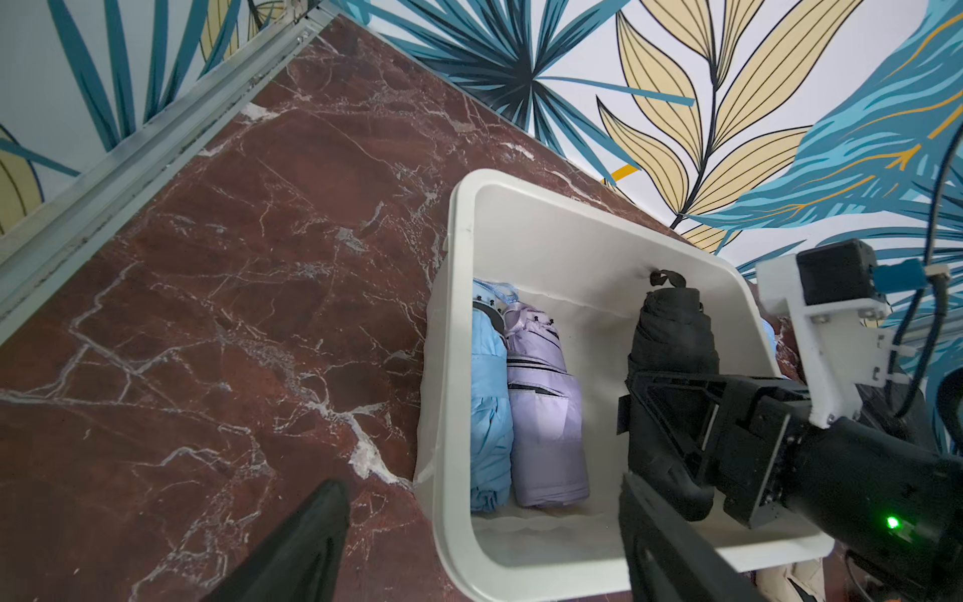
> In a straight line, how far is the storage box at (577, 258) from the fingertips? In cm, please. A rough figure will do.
Something like 22 centimetres.
